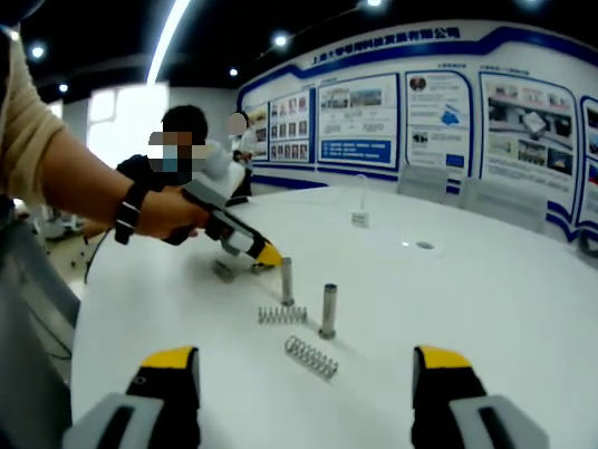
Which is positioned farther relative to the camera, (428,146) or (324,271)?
(428,146)

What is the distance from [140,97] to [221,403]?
5039mm

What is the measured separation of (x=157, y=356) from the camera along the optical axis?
0.082 meters

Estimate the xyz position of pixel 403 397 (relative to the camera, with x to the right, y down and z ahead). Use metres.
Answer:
(0.081, 0.133, 0.132)

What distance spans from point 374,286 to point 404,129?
7.211 feet

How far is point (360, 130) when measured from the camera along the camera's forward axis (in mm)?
2401

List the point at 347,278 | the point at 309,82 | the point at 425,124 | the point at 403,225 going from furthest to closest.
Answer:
the point at 309,82, the point at 425,124, the point at 403,225, the point at 347,278

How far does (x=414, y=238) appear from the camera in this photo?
47.7 centimetres

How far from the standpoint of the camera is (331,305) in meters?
0.197

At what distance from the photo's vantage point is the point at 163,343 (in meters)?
0.184

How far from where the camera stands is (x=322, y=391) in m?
0.147

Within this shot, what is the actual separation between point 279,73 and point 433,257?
12.743 feet

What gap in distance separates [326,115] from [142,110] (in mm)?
3482

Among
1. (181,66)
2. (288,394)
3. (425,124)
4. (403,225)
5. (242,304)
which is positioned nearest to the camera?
(288,394)

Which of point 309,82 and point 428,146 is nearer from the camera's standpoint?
point 428,146

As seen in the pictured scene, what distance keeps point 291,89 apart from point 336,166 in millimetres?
1464

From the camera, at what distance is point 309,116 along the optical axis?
2.957m

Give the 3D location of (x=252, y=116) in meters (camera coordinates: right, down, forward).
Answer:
(-0.882, -2.046, 4.056)

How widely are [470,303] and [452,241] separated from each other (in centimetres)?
26.1

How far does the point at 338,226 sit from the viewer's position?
1.818 ft

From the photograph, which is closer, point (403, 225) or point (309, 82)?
point (403, 225)

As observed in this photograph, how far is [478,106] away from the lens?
136.8cm

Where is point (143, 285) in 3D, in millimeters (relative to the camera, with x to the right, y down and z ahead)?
(-233, 86, 285)
